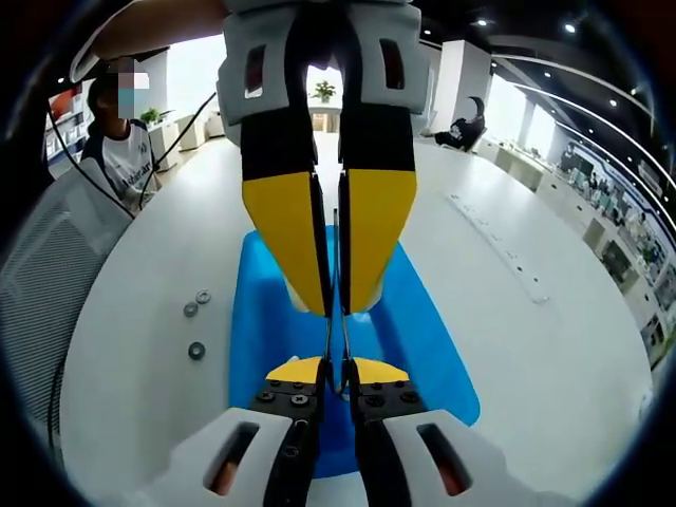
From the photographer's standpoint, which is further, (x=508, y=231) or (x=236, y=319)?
(x=508, y=231)

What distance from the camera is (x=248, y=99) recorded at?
0.179 ft

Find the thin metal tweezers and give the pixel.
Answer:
(336, 265)

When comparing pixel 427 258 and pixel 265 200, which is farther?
pixel 427 258

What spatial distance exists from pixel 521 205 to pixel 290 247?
25.79 inches

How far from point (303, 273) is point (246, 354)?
0.251 ft

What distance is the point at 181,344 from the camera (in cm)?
13.8

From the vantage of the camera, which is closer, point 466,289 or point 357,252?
point 357,252

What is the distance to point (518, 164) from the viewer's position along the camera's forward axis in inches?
83.06

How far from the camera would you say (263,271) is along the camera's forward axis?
188mm

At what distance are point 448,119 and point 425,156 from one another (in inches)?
138.35

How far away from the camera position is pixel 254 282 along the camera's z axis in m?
0.16

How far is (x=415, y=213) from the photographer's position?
319 mm

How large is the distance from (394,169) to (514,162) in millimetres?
3369

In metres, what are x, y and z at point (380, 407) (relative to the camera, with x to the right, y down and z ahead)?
(0.014, 0.051, 0.064)

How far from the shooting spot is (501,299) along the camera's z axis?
0.675 ft

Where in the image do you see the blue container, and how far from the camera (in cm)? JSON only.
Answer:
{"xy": [423, 338], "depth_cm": 13.3}

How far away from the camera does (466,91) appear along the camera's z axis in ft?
8.57

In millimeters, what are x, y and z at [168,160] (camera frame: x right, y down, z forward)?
(-2527, -1453, 2329)
